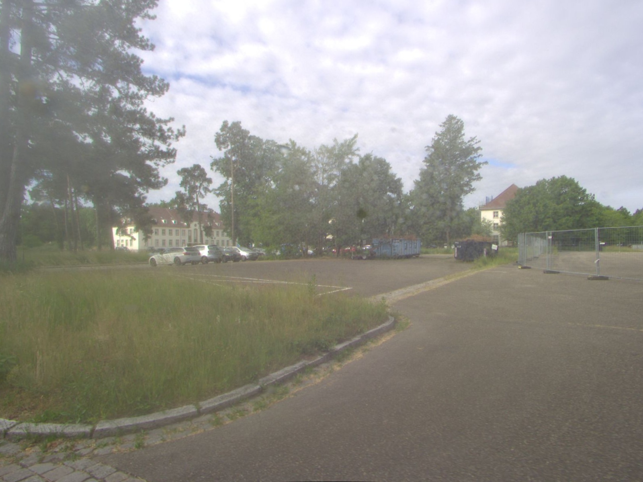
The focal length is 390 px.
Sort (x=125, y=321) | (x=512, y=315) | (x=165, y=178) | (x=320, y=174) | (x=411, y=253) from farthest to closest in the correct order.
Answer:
(x=411, y=253)
(x=320, y=174)
(x=165, y=178)
(x=512, y=315)
(x=125, y=321)

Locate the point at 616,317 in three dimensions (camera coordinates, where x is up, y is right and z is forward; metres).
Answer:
(-1.49, 5.95, 7.80)

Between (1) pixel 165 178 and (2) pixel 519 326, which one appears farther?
(1) pixel 165 178

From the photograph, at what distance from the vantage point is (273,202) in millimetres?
36236

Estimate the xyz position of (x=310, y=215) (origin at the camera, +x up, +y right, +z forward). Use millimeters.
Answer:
(2087, -904, 33201)

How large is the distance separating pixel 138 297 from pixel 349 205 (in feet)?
82.3

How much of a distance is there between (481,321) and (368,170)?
2663cm

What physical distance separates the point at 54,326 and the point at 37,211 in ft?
290

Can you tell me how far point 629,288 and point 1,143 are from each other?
29.1 m

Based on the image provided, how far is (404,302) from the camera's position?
33.9 ft

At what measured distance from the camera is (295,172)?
35.5 meters

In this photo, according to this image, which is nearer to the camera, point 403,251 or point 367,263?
point 367,263

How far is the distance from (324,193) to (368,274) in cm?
1528

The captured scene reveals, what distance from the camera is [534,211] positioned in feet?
229

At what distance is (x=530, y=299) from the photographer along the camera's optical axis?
10694 millimetres

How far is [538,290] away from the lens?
12497 mm

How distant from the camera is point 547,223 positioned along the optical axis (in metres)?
68.0

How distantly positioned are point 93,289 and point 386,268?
16591 millimetres

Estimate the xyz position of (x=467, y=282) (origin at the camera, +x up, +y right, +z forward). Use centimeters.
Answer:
(-156, 578, 1550)

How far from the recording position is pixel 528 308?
30.0ft

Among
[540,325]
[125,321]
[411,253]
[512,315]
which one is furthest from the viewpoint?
[411,253]

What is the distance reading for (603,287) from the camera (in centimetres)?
1316

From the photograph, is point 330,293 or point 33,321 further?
point 330,293
